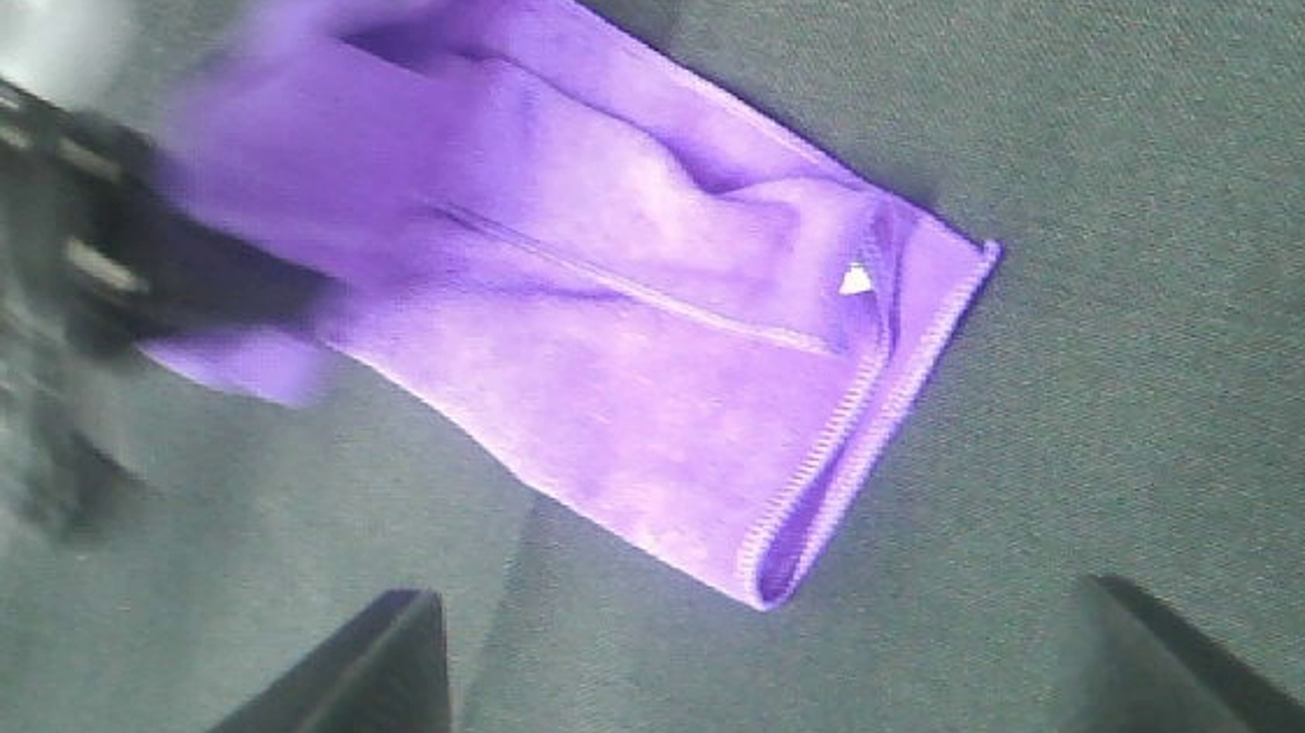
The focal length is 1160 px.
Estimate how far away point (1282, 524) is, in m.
0.30
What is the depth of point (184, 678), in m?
0.44
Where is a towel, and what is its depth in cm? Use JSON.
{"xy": [631, 315], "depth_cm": 35.4}
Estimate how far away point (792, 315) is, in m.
0.34
